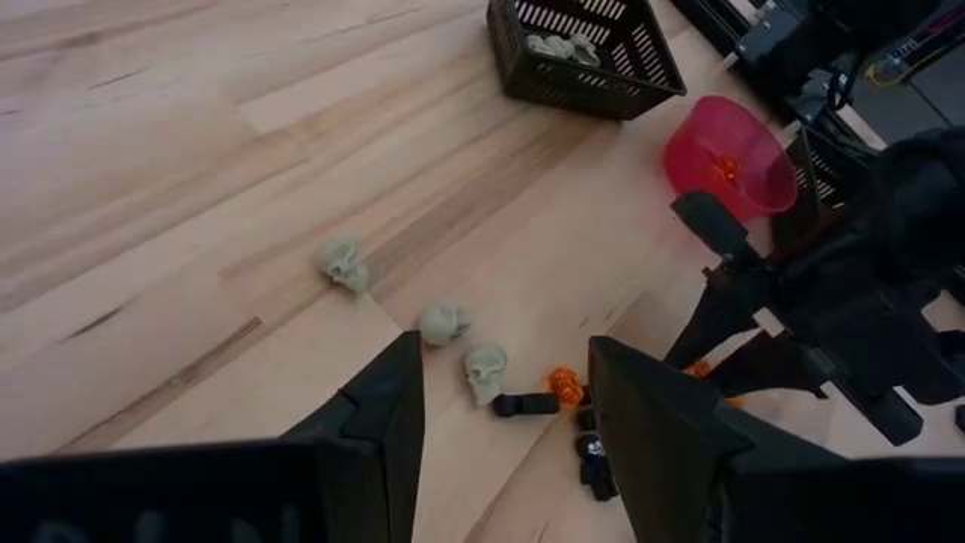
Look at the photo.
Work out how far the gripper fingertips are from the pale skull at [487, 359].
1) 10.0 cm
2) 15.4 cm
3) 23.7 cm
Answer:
2)
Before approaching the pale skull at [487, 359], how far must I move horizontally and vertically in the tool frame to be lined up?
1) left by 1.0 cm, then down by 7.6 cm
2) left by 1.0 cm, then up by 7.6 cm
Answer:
1)
